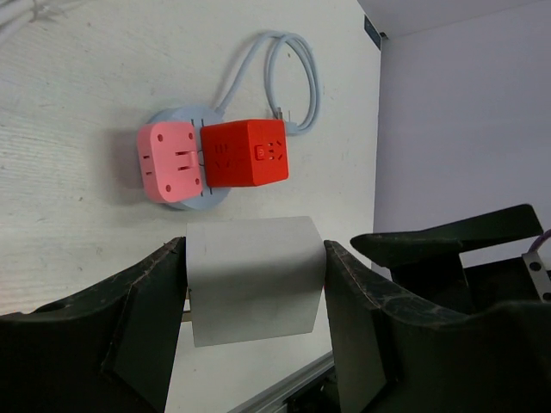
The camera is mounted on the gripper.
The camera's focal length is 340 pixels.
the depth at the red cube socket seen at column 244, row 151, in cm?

29.7

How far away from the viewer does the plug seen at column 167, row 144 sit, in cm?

27.1

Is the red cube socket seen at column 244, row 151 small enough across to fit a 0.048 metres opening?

No.

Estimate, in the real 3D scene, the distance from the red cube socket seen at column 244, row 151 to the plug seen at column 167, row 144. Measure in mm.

65

